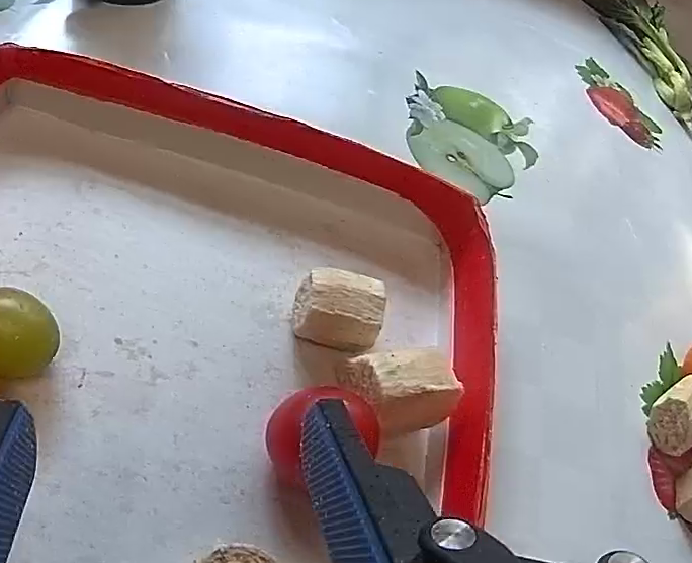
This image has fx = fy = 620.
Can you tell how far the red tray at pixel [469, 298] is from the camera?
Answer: About 231 millimeters
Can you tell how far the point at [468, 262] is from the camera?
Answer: About 241 millimeters
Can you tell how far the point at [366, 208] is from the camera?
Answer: About 252 millimeters
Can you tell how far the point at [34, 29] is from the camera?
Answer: About 258 millimeters
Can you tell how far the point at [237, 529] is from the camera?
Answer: About 170 millimeters
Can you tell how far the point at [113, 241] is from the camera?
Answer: About 206 millimeters
